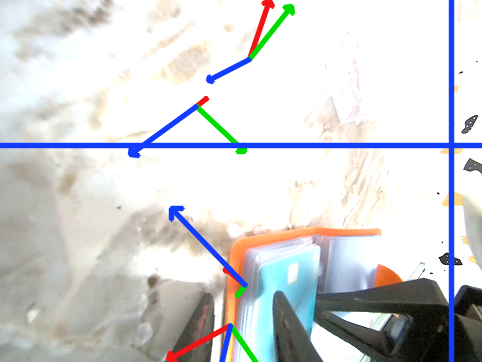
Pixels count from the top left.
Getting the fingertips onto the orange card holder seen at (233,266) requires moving 0.4 centimeters to the left, 1.0 centimeters up and 1.4 centimeters forward.
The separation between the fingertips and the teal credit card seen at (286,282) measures 3.3 centimeters.
